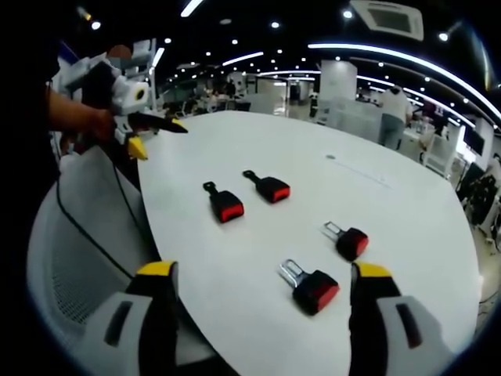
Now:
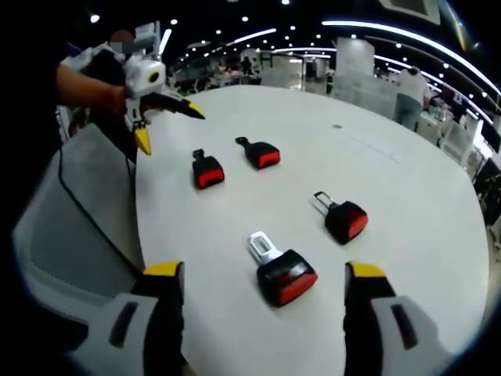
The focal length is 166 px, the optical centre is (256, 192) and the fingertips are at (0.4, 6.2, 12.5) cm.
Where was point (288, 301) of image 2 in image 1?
[320, 309]
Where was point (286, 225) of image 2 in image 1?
[305, 251]
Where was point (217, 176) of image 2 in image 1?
[238, 211]
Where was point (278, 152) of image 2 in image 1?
[288, 188]
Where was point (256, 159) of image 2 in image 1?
[269, 194]
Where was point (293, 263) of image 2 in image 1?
[321, 280]
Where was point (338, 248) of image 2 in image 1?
[348, 265]
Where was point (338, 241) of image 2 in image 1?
[347, 260]
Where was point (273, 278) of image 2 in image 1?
[307, 294]
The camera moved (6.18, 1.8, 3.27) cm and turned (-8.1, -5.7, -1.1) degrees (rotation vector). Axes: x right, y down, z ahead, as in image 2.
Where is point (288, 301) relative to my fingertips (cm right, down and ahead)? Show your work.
Match in image 1: (320, 309)
Lens distortion: too large to triangulate
Depth by eye ≈ 13.1 cm
Right of the camera ≈ 3.1 cm
Down from the camera ≈ 10.3 cm
Offset = (right, down, depth) − fingertips = (3.1, 10.3, 13.1) − (0.4, 6.2, 12.5) = (2.7, 4.1, 0.6) cm
Between the fingers? no
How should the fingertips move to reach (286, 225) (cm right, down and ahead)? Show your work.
Match in image 1: (305, 251)
Lens distortion: too large to triangulate
Depth by eye ≈ 21.4 cm
Right of the camera ≈ 4.0 cm
Down from the camera ≈ 4.4 cm
Offset = (right, down, depth) − fingertips = (4.0, 4.4, 21.4) − (0.4, 6.2, 12.5) = (3.6, -1.8, 8.9) cm
Between the fingers? no
